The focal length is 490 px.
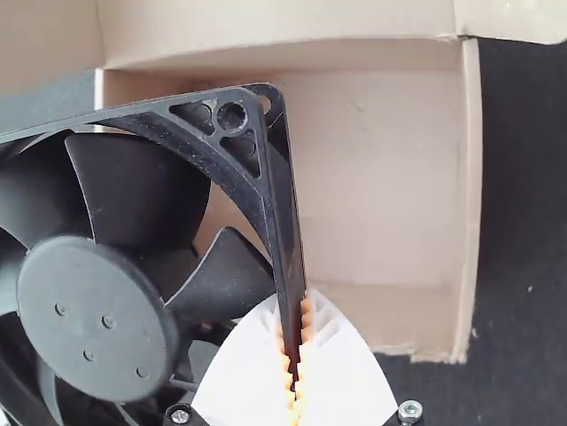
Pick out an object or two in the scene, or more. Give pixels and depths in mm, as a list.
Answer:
- fan (134, 284): 143 mm

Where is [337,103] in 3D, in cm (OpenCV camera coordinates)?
(2.7, -6.9, 27.2)

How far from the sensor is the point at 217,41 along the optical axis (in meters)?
0.189

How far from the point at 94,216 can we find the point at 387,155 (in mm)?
175

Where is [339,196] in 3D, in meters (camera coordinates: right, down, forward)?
(0.028, -0.016, 0.281)

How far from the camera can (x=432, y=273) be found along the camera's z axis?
270 mm

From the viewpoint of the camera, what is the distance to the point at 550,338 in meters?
0.250

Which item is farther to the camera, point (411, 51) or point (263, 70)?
point (263, 70)

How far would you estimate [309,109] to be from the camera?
0.912 ft

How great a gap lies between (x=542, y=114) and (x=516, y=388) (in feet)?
0.550

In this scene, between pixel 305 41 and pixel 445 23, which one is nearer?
pixel 445 23

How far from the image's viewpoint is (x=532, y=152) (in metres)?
0.240

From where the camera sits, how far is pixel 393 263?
277mm

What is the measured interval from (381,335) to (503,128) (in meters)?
0.132

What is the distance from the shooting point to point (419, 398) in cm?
28.3

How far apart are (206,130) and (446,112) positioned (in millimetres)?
175

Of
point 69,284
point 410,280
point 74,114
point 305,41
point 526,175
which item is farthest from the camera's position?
point 74,114

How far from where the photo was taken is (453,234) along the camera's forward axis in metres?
0.262
